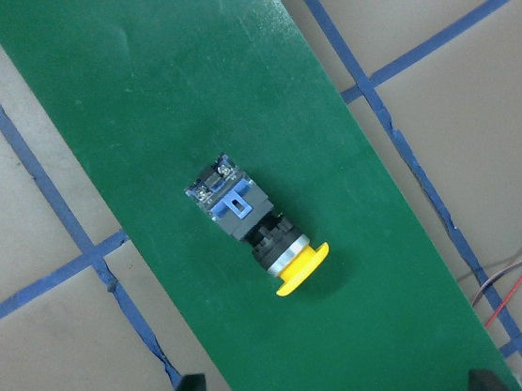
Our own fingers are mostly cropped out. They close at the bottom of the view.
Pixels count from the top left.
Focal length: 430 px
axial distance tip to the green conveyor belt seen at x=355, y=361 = 96 millimeters
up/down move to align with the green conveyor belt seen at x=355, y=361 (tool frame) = Down 31 millimeters
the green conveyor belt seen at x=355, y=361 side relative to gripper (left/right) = Right
